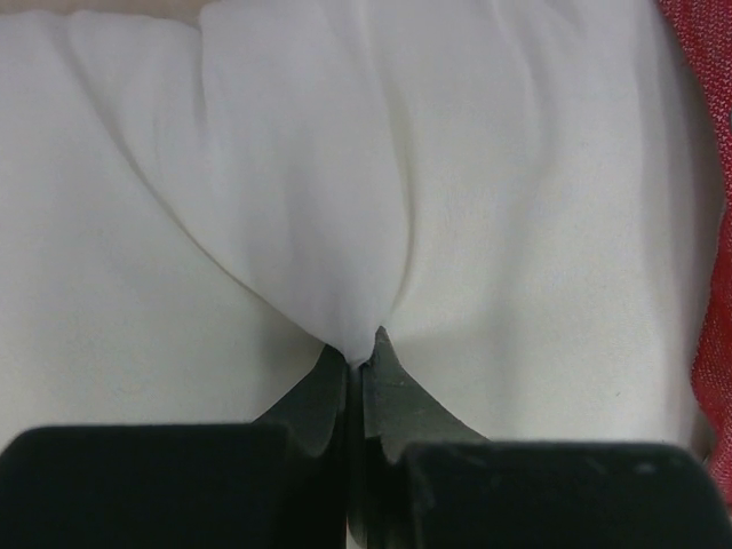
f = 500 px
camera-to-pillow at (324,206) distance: 15.4 cm.
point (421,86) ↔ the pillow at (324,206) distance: 5.3 cm.
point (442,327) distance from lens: 16.9 cm.
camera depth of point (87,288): 15.4 cm.
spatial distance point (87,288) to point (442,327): 11.6 cm.
